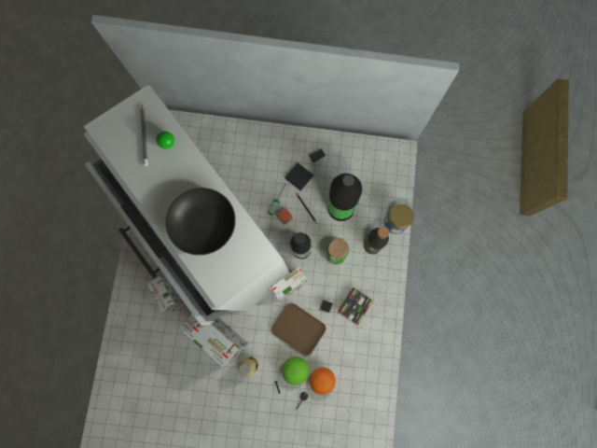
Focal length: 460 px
Q1. What's the front-to-back distance from the bottle located at (376, 240) to the point at (422, 237), relative to the camera, in m?
A1. 1.07

Q2. What's the front-to-back distance from the ball located at (165, 140) to the can located at (398, 218), relative to the camera, in m?
A2. 0.33

Q3. What's the front-to-back distance from the bowl located at (201, 221) to the point at (317, 372), relative to the camera, in m?
A3. 0.30

Q4. Report the depth value at the point at (316, 331). Use m.
A4. 1.41

Q5. What's the camera's distance to the point at (360, 297), in m?
A5. 1.40

Q6. Compute the depth of the point at (351, 305) in camera coordinates. Use m.
A6. 1.39

Q7. what is distance of the point at (341, 229) to the camera
Use m.
A7. 1.47

